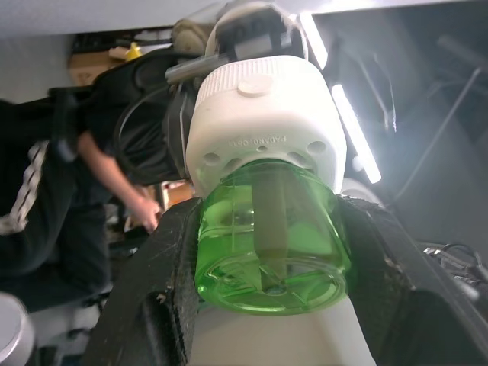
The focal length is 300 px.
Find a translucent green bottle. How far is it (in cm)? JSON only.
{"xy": [273, 253], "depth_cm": 6.9}
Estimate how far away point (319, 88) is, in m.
0.102
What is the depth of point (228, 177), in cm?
9.0
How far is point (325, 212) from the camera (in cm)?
8.0
